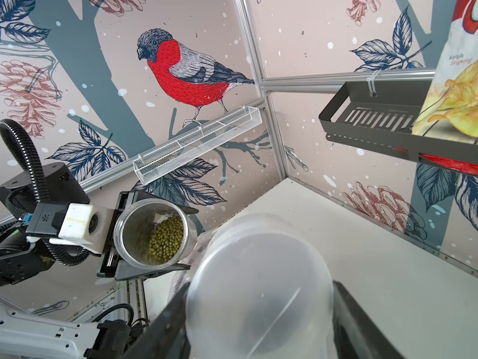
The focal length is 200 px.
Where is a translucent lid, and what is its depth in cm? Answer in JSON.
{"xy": [260, 299], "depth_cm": 8.3}
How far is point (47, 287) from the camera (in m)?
0.640
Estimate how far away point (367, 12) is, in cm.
43.7
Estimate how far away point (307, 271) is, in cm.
8.5
